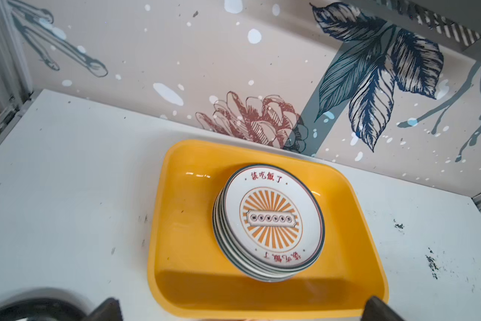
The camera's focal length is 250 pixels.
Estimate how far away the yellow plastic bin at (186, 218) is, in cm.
38.2
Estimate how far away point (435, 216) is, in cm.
63.4
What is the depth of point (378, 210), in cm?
57.7
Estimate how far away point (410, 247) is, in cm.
54.3
